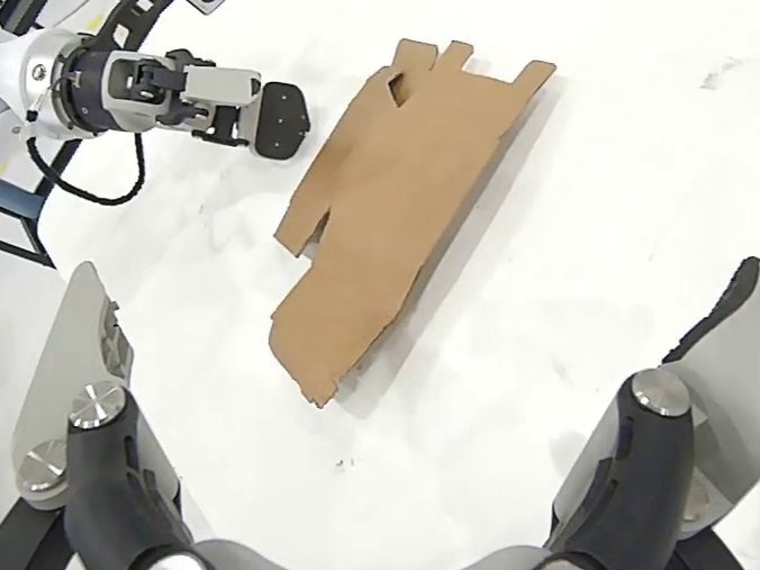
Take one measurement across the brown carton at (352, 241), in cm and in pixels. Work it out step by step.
True size ≈ 21.5 cm
Edge pixels: (278, 359), (462, 70)
Apparent size = sqrt((462 - 278)^2 + (359 - 70)^2) = 343 px
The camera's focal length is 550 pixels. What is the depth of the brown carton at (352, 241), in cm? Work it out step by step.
Depth = focal length * true size / apparent size = 550 * 21.5 / 343 = 34.5 cm
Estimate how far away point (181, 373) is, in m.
0.431
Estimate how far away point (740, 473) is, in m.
0.080
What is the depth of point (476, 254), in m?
0.309
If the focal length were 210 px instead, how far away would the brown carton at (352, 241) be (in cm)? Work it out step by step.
Depth = focal length * true size / apparent size = 210 * 21.5 / 343 = 13.2 cm
